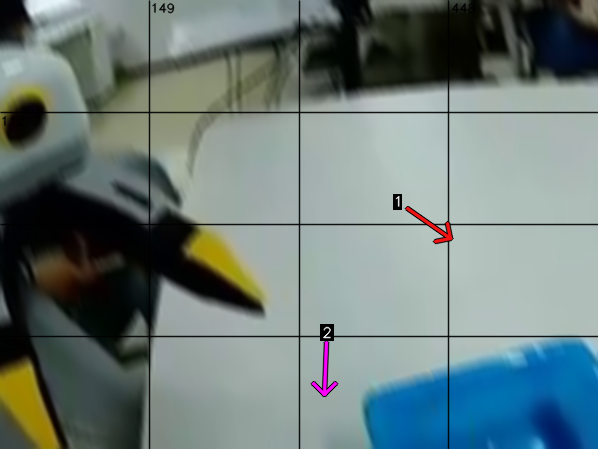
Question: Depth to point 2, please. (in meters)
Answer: 0.289 m or so.

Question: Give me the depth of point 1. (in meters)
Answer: It's about 0.398 m away.

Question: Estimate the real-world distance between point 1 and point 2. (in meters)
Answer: Just about 0.182 m.

